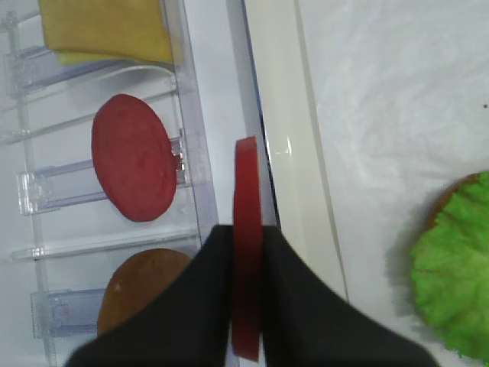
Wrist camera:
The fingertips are 0.138 meters off the table.
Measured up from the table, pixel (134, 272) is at 0.076 meters.
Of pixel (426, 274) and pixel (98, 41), pixel (98, 41) is higher.
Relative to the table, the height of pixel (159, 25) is 0.026 meters.
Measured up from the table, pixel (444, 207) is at 0.023 meters.
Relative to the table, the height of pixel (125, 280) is 0.083 meters.
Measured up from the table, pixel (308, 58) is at 0.000 meters.
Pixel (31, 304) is 0.000 meters above the table.
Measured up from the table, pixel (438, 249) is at 0.020 meters.
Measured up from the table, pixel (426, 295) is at 0.019 meters.
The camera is 0.253 meters above the table.
